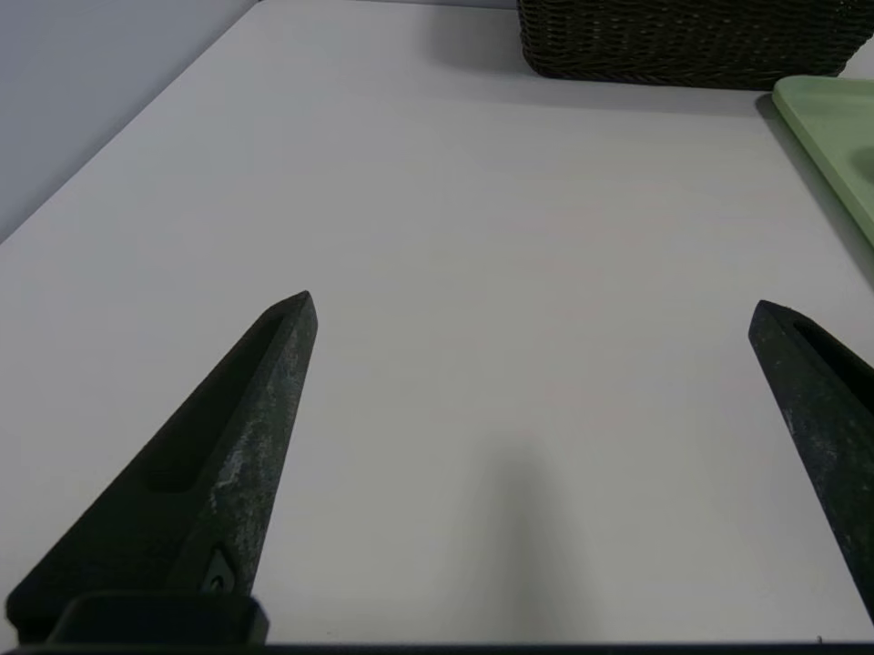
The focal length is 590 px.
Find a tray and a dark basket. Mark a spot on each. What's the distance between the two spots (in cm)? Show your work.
Tray: at (848, 115), depth ≈ 40.9 cm
Dark basket: at (727, 44), depth ≈ 40.9 cm
Offset across the image ≈ 9.9 cm
Depth offset = 40.9 - 40.9 = 0.0 cm
Total distance = √(offset across the image² + depth offset²) = √(9.9² + 0.0²) = 9.9 cm
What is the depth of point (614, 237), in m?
0.29
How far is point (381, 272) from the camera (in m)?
0.27
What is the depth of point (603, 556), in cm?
17.6
